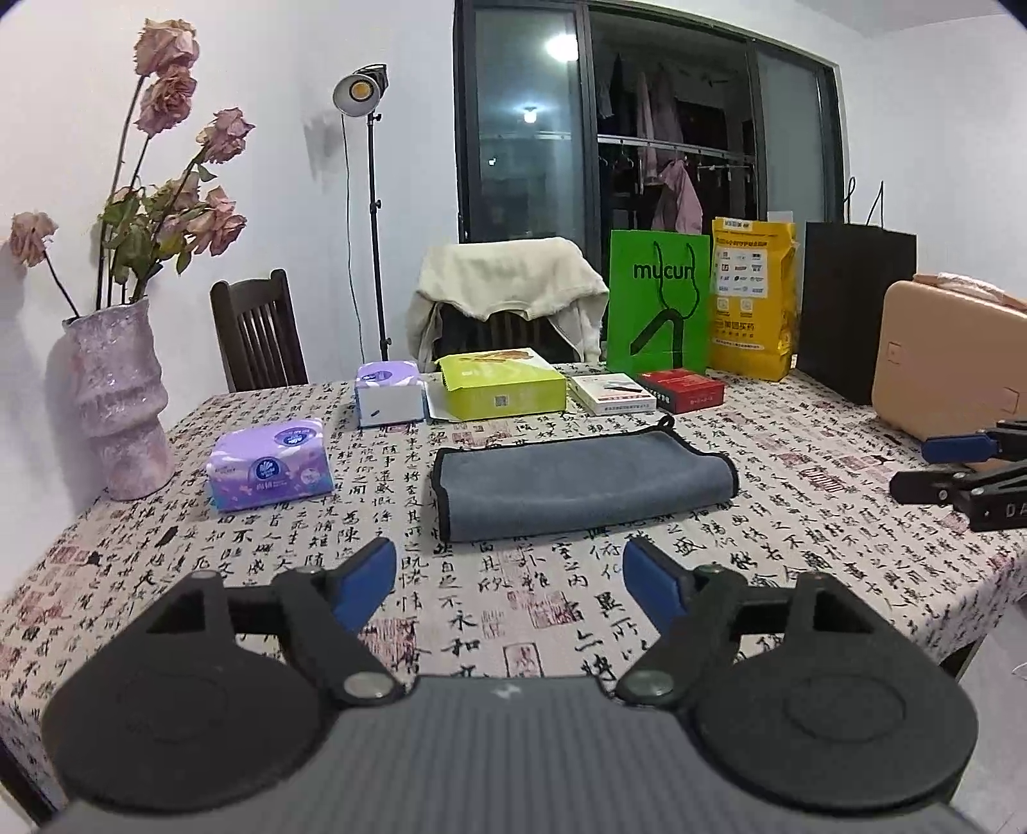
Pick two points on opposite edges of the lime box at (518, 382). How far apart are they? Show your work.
True span ≈ 17.1 cm
Edges: (445, 389), (565, 378)
Apparent span = sqrt((565 - 445)^2 + (389 - 378)^2) = 121 px
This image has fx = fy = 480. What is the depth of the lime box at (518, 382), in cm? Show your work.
Depth = focal length * true span / apparent span = 480 * 17.1 / 121 = 67.8 cm
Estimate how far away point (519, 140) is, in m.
2.00
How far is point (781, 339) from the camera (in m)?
0.81
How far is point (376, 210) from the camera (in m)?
1.72
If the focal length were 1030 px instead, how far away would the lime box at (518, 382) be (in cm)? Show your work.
Depth = focal length * true span / apparent span = 1030 * 17.1 / 121 = 145.6 cm
